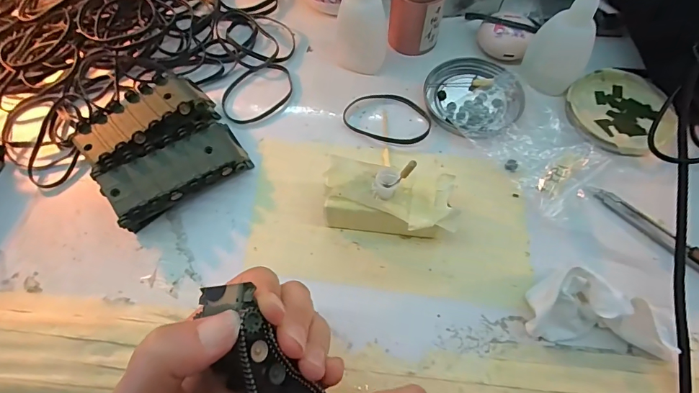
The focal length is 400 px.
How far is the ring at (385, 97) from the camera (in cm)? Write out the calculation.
Opposite edges: (343, 110), (431, 128)
Actual span ≈ 7.3 cm
Span in the image = √((431 - 343)² + (128 - 110)²) = 90 px
Depth = focal length × actual span / span in the image = 400 × 7.3 / 90 = 32.4 cm
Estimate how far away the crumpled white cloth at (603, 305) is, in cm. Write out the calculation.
Opposite edges: (525, 326), (677, 349)
Actual span ≈ 8.9 cm
Span in the image = √((677 - 525)² + (349 - 326)²) = 154 px
Depth = focal length × actual span / span in the image = 400 × 8.9 / 154 = 23.1 cm
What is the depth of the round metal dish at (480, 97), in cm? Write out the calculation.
Opposite edges: (424, 97), (525, 97)
Actual span ≈ 8.3 cm
Span in the image = 525 - 424 = 101 px
Depth = focal length × actual span / span in the image = 400 × 8.3 / 101 = 32.9 cm
